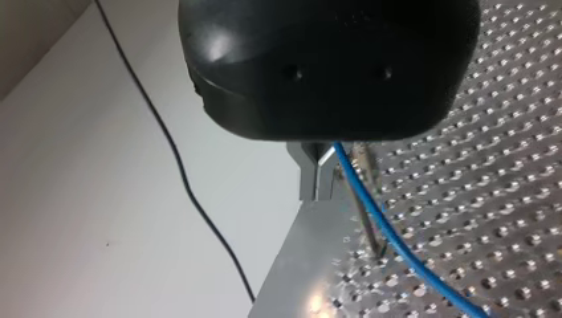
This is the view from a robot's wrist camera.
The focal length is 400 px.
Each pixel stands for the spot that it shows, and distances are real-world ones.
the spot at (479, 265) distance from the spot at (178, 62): 1.7 m
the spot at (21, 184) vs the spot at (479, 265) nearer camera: the spot at (479, 265)
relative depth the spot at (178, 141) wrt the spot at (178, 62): -0.3 m
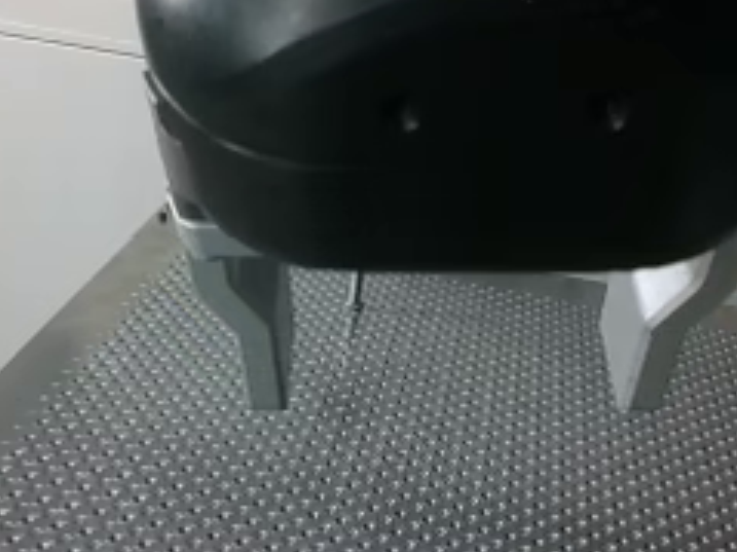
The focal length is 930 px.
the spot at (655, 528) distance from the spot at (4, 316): 1.5 m
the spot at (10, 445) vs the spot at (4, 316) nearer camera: the spot at (10, 445)
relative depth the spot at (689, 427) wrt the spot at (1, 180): -0.9 m
